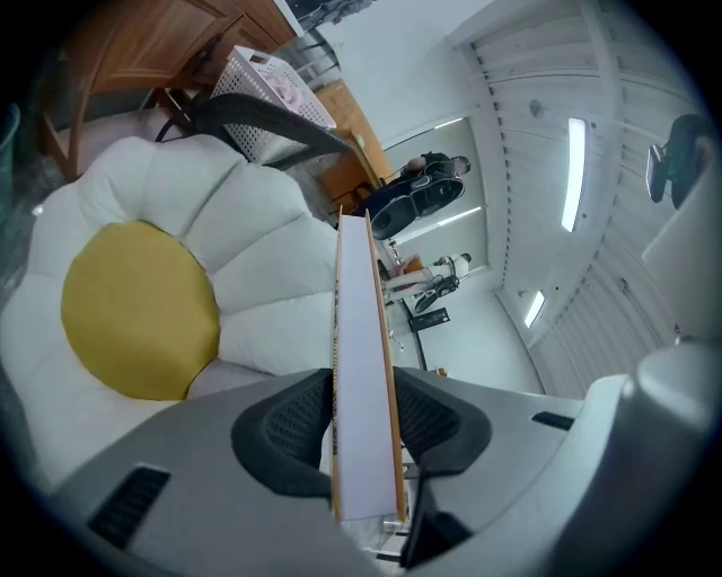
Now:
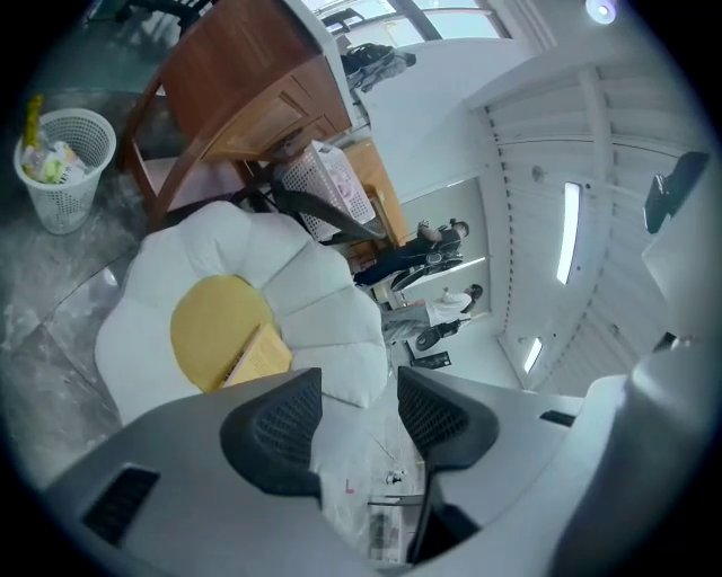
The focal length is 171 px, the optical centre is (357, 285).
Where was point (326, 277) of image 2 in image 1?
[265, 205]
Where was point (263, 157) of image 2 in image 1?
[184, 82]
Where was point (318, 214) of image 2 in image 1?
[247, 120]
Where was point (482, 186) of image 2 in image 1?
[473, 127]
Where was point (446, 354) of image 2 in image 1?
[444, 310]
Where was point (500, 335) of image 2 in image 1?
[498, 289]
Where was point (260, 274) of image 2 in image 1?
[173, 214]
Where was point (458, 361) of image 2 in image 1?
[456, 317]
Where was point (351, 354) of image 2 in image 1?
[305, 311]
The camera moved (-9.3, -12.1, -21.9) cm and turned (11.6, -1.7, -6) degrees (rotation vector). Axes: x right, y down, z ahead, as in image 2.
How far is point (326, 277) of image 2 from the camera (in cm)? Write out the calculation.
In image 1: (265, 205)
Lens distortion: too large to triangulate
Depth ≈ 65.6 cm
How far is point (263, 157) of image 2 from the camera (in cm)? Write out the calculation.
In image 1: (184, 82)
Lens distortion: too large to triangulate
Depth ≈ 51.9 cm
